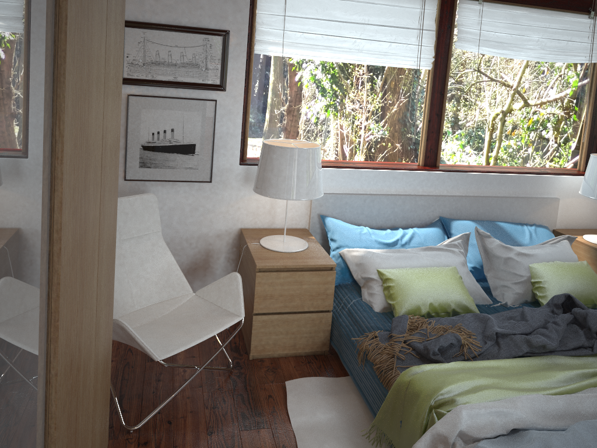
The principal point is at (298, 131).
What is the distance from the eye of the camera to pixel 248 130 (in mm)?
3238

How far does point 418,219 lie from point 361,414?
145cm

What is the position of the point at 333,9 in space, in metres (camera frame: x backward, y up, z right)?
(-3.26, 0.79, 0.23)

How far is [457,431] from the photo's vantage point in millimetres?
1657

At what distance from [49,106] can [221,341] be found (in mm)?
2430

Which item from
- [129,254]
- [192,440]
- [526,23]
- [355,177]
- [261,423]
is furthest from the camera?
[526,23]

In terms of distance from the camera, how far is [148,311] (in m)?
2.51

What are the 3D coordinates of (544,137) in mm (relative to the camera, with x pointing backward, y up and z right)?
(-3806, -47, 1838)

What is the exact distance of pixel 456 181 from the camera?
3513 millimetres

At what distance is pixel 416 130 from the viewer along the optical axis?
11.6 ft

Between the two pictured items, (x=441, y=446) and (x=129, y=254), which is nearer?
(x=441, y=446)

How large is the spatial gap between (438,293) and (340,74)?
4.88 feet

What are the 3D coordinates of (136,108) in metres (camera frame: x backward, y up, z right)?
(-2.90, 0.13, -0.93)

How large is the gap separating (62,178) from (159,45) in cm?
229

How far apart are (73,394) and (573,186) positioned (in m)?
3.74

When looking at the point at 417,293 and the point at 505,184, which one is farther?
the point at 505,184

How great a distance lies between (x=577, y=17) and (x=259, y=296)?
118 inches

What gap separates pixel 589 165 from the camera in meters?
3.47

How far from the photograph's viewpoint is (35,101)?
0.61 metres

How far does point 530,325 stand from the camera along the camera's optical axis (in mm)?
2303

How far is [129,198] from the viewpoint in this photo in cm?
261

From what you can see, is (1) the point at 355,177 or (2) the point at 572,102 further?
(2) the point at 572,102

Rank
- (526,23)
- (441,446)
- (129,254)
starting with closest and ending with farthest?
(441,446)
(129,254)
(526,23)
